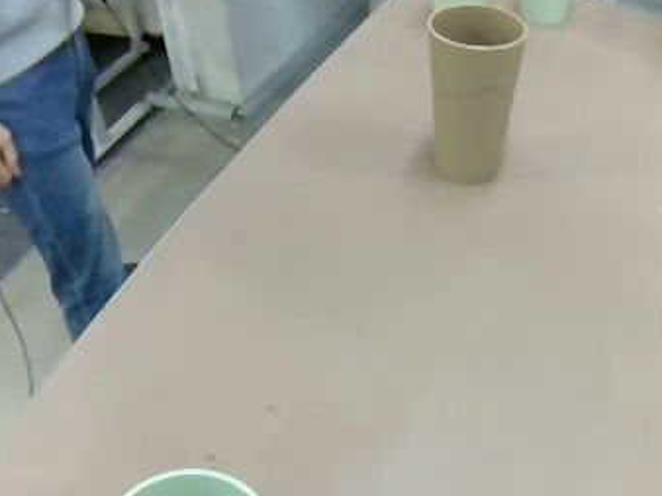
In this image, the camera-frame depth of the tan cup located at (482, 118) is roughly 61.4 cm.
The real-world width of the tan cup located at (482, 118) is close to 7.2 cm.
